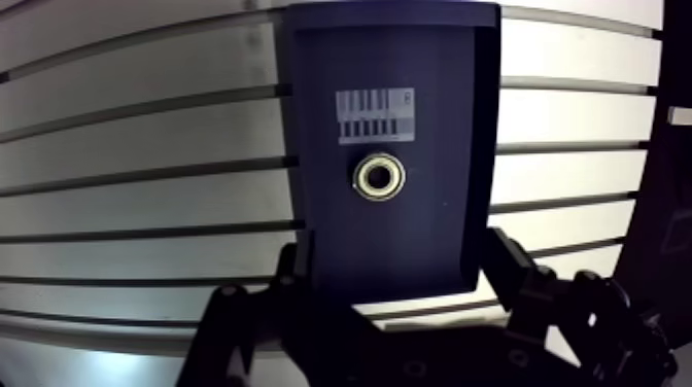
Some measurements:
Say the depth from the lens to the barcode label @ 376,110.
From where the picture was taken, the barcode label @ 376,110 is about 0.249 metres away.
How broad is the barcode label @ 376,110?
Width-wise, the barcode label @ 376,110 comes in at 0.034 metres.
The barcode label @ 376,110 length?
A ruler laid along the barcode label @ 376,110 would read about 0.050 metres.
